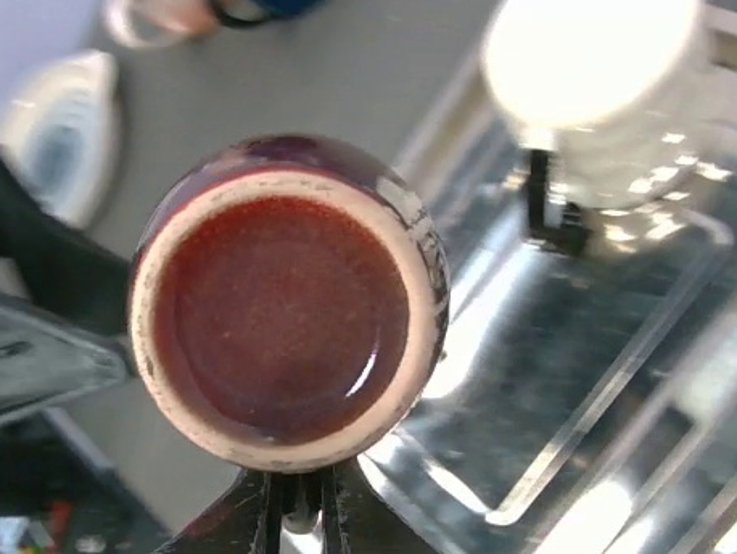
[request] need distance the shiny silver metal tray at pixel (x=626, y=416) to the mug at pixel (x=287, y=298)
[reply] Roughly 10.2 in in a straight line.
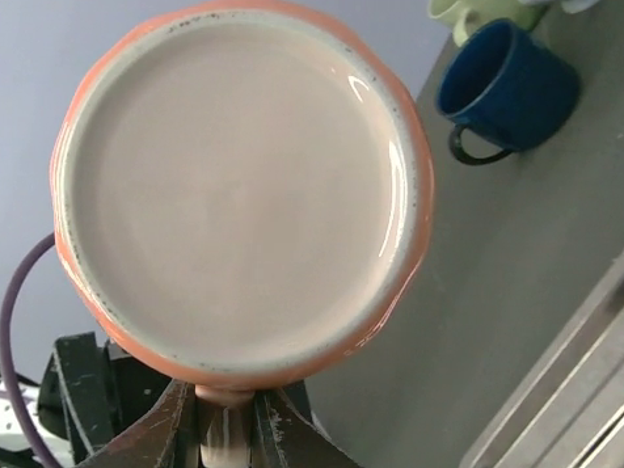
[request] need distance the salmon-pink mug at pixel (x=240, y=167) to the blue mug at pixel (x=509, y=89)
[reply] Roughly 16.7 in in a straight line.
